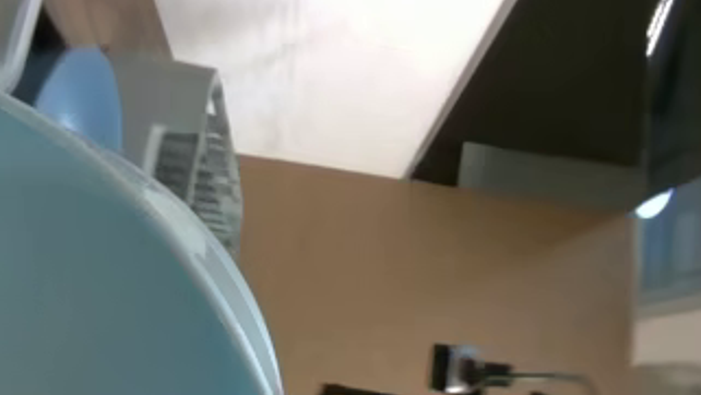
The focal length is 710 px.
1. Estimate how far from the lens the surface at column 354, row 276 is.
1210 mm from the camera.
2. What's the distance to the surface at column 202, row 334 from the camera position?
Its depth is about 122 mm.
3. What's the depth of the surface at column 309, row 374 in this frame?
The camera is 1161 mm from the surface at column 309, row 374.
4. What's the depth of the surface at column 418, row 182 in this frame?
The surface at column 418, row 182 sits about 1264 mm away.
5. which one is more distant the surface at column 544, row 276 or the surface at column 105, row 293
It would be the surface at column 544, row 276.
6. Is the surface at column 542, row 118 more than 2000 mm from where the picture was taken? Write 1 for yes and 0 for no.
0
